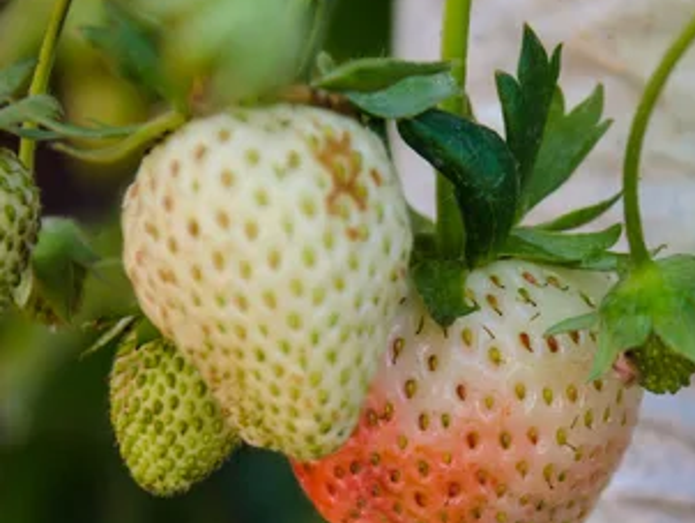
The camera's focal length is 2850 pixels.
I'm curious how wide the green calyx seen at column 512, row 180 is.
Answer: 1.2 in.
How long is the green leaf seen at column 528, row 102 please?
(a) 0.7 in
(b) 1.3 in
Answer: (a)
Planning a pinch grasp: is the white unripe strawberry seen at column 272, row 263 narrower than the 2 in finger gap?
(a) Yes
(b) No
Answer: (a)
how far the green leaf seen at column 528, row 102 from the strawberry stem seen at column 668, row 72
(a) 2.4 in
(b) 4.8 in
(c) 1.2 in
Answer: (c)
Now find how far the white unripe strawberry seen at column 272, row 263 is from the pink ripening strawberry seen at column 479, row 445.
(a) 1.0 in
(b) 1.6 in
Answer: (b)
